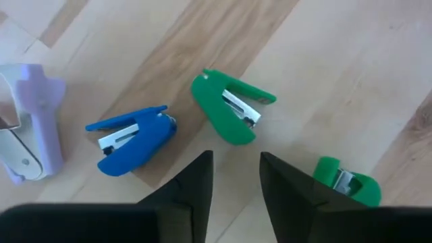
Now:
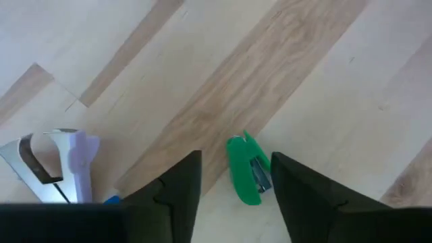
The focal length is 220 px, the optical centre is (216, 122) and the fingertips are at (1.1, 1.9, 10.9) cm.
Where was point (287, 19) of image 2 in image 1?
out of view
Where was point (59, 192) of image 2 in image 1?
[16, 138]
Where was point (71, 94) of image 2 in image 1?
[28, 33]
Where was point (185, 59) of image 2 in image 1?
out of view
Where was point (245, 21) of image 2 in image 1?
out of view
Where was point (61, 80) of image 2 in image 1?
[16, 18]
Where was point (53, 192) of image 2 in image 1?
[9, 139]
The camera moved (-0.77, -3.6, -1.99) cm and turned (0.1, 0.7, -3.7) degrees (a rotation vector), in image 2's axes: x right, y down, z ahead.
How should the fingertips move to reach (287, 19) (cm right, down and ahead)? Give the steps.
Same point in image 1: out of view, so can't triangulate
Estimated depth ≈ 14.0 cm
Right of the camera = (x − centre x) × depth / focal length = (287 − 216) × 14.0 / 220 = 4.5 cm
Down from the camera = (y − centre y) × depth / focal length = (19 − 122) × 14.0 / 220 = -6.6 cm
From the fingertips = (right, down, depth) − fingertips = (4.5, -6.6, 14.0) − (1.1, 1.9, 10.9) = (3.4, -8.5, 3.1) cm
If I closed now, would that point be between the fingertips? no
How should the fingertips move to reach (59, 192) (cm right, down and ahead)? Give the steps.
Same point in image 1: (16, 138)
Lens distortion: small
Without the rotation = (16, 138) rotated by (-0.1, -0.7, 3.7) degrees = (10, 125)
Parallax in y = 125 − 192 = -67 px
Pixels from centre = 125 − 122 = 3 px
Depth = (focal length × move down − pixels from centre × move ahead) / parallax = (220 × (-3.6) − 3 × (-1.99)) / (-67) = (-792 − (-5.97)) / (-67) = -786.03 / (-67) = 11.7 cm
Right of the camera = (x − centre x) × depth / focal length = (59 − 216) × 11.7 / 220 = -8.3 cm
Down from the camera = (y − centre y) × depth / focal length = (192 − 122) × 11.7 / 220 = 3.7 cm
From the fingertips = (right, down, depth) − fingertips = (-8.3, 3.7, 11.7) − (1.1, 1.9, 10.9) = (-9.4, 1.8, 0.8) cm
If I closed now, would that point be between the fingertips? no
